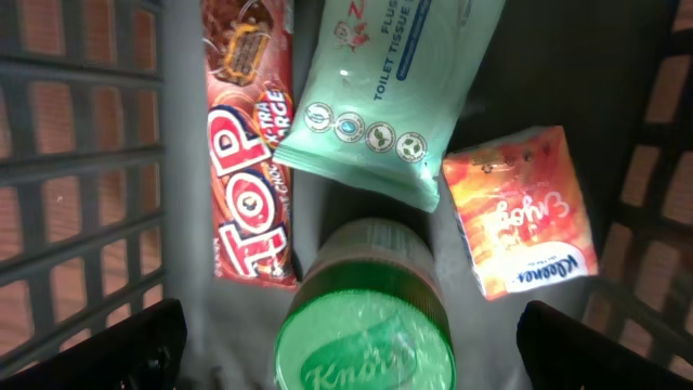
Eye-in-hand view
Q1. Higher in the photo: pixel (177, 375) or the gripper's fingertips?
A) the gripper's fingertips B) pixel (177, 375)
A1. A) the gripper's fingertips

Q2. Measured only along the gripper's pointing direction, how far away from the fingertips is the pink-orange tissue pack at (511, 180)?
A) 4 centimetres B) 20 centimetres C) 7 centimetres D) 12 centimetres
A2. C) 7 centimetres

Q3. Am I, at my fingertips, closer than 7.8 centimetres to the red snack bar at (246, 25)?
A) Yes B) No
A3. B) No

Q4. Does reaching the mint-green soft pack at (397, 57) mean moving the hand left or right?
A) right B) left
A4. A) right

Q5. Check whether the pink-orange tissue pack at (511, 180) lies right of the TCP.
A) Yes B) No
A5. A) Yes

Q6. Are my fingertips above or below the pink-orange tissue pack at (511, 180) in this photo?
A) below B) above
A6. A) below

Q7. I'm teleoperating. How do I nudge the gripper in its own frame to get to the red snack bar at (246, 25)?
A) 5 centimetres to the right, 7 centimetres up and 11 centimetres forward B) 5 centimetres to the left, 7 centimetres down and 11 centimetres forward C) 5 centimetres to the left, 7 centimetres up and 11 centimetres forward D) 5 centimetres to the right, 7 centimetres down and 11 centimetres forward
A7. C) 5 centimetres to the left, 7 centimetres up and 11 centimetres forward

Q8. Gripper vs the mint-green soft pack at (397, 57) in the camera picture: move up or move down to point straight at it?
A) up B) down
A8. A) up

